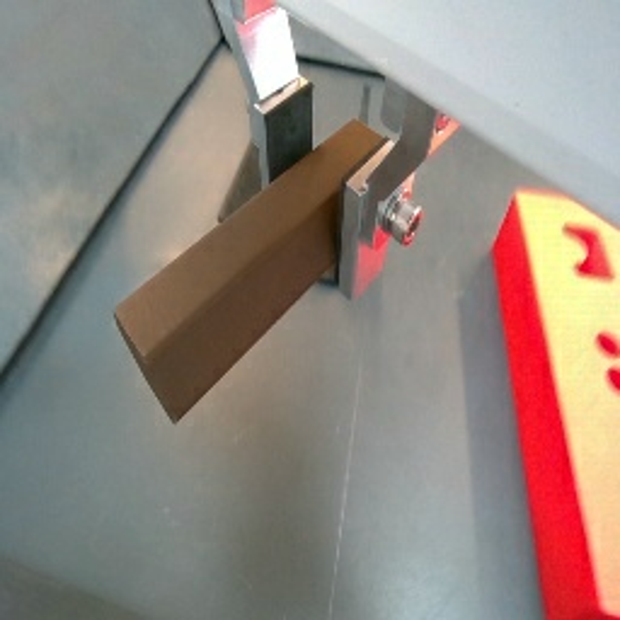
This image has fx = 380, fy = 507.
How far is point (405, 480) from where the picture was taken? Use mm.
242 mm
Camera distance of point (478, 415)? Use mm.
265 mm
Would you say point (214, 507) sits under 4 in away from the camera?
no
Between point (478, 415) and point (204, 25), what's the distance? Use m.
0.496 m
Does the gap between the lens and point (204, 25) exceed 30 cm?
yes
